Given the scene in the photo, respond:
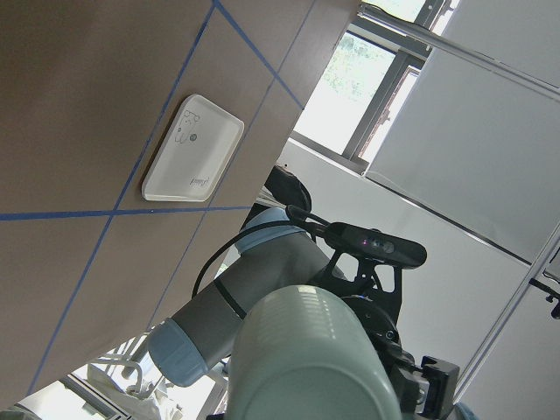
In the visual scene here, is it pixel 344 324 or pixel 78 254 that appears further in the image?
pixel 78 254

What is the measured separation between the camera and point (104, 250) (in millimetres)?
766

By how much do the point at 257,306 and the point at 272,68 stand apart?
901mm

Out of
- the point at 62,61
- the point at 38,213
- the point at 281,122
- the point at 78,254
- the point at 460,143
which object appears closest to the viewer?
the point at 62,61

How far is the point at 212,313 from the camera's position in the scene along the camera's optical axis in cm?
42.6

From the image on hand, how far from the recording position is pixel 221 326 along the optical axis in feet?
1.388

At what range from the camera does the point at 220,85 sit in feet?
2.710

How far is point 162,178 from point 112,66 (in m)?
0.293

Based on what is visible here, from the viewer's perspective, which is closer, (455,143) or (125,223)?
(125,223)

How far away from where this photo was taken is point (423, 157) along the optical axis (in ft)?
8.282

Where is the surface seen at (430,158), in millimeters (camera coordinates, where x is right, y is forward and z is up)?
(934, 2514, 328)

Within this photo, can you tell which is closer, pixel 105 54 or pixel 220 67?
pixel 105 54

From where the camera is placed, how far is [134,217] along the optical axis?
79.9 cm

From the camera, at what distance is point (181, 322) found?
16.99 inches

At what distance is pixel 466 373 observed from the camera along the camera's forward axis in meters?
1.353

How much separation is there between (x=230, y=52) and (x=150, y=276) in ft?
1.880

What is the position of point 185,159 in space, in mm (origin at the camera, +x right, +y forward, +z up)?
(-198, 857, 110)

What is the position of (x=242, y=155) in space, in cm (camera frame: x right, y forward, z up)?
(-10.4, 113.6, 15.8)

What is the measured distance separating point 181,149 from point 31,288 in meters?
0.360

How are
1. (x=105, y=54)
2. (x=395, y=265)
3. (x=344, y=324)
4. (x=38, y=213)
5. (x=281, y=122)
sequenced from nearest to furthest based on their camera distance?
(x=344, y=324) < (x=395, y=265) < (x=105, y=54) < (x=38, y=213) < (x=281, y=122)

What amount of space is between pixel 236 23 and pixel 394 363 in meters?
0.678

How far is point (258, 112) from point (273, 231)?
0.694 meters

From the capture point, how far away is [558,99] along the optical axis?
1.270 m
